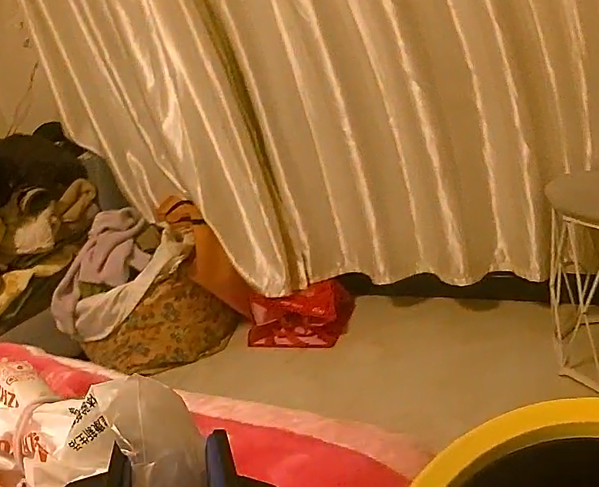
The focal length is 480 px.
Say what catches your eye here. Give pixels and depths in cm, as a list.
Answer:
- knotted plastic bag (98,431): 10.5 cm

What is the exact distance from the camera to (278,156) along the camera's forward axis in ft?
4.86

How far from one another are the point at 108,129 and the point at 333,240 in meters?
1.02

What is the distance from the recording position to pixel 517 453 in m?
0.28

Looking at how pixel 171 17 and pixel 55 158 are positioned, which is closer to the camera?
pixel 171 17

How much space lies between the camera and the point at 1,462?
0.451 ft

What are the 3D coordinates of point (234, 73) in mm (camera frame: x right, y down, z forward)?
(-178, -541, 1428)

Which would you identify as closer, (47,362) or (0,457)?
(0,457)

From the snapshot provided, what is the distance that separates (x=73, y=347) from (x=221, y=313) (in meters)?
0.59

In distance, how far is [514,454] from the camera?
0.28 m

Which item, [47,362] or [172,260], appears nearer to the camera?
[47,362]

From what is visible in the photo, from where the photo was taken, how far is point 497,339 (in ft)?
4.13

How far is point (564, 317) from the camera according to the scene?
3.845ft

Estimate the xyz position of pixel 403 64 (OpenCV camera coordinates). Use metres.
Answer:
(0.302, -0.486, 1.207)

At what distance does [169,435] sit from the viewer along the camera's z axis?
0.346 feet

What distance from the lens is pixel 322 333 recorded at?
1493 millimetres

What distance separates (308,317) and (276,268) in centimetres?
18.6

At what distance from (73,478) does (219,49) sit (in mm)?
1456
